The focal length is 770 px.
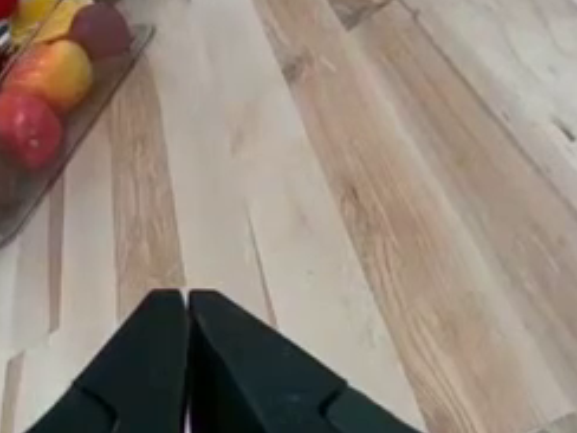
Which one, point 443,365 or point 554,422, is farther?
point 443,365

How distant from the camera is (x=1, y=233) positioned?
0.535 m

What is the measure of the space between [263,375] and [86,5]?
556mm

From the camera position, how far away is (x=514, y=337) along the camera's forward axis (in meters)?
0.285

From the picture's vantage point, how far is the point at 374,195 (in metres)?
0.363

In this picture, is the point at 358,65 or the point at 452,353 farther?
the point at 358,65

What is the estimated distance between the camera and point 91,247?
0.470 metres

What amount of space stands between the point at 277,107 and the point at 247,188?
58 mm

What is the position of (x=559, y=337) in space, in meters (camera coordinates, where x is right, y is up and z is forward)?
(0.085, -0.039, 0.277)

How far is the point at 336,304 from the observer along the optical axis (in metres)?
0.335

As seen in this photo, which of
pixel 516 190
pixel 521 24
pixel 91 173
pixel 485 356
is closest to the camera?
pixel 485 356

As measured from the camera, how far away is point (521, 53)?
1.207 feet

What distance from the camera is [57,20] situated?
1.919 ft

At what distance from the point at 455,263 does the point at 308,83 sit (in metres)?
0.169

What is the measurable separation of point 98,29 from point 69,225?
17.0 cm

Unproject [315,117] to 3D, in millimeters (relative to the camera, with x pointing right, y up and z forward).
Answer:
(13, 53, 425)

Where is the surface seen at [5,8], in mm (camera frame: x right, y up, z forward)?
(-234, 174, 605)

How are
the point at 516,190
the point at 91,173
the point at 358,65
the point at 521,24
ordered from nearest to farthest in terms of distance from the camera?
the point at 516,190 → the point at 521,24 → the point at 358,65 → the point at 91,173

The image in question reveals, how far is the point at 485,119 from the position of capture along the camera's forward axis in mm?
355

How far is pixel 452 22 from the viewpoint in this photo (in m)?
0.409

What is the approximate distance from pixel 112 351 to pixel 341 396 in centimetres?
2.4

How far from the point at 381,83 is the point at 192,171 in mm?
121

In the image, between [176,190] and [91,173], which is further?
[91,173]
